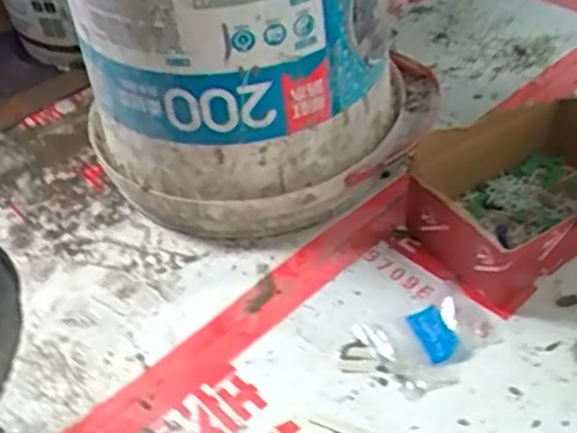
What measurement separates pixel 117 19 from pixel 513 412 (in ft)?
1.37

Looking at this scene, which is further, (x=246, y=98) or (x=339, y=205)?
(x=339, y=205)

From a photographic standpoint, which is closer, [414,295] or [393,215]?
[414,295]

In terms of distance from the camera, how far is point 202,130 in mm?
596

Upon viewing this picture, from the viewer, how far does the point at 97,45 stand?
1.939 ft

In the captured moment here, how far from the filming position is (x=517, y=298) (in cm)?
59.5

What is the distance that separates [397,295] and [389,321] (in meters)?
0.03

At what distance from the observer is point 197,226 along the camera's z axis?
0.66 m

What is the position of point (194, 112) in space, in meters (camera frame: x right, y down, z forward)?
(-0.076, -0.084, 0.583)

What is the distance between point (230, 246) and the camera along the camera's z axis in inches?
26.19

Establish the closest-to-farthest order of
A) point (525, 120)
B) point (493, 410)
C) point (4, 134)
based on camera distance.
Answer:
point (493, 410)
point (525, 120)
point (4, 134)

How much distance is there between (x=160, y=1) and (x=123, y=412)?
30.6cm

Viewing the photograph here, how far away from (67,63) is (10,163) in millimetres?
190

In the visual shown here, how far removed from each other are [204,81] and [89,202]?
23.0 cm

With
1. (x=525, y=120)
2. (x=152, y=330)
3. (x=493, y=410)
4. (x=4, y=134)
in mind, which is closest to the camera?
(x=493, y=410)

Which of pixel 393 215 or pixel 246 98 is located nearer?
pixel 246 98

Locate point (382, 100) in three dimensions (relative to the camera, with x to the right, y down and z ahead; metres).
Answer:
(0.089, -0.111, 0.681)

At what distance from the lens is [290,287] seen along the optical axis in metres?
0.62

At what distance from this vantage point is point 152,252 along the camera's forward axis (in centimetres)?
66.8

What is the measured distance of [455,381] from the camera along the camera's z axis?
544 mm

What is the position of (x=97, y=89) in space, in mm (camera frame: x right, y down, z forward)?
(-169, -112, 638)

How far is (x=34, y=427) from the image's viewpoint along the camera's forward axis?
1.778 feet

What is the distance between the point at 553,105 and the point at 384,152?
0.16 metres
